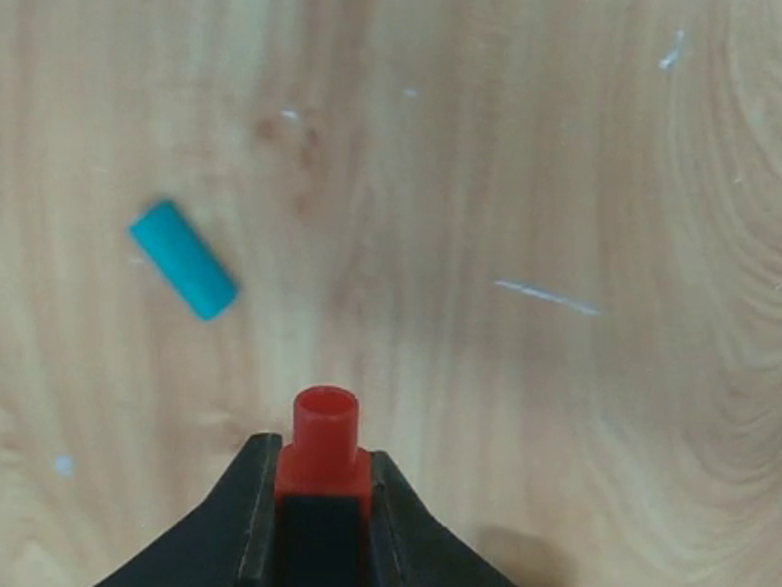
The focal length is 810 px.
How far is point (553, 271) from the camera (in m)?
0.175
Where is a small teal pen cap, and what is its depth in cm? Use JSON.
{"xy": [168, 241], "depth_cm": 19.9}
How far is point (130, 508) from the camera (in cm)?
27.3
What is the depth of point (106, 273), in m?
0.223
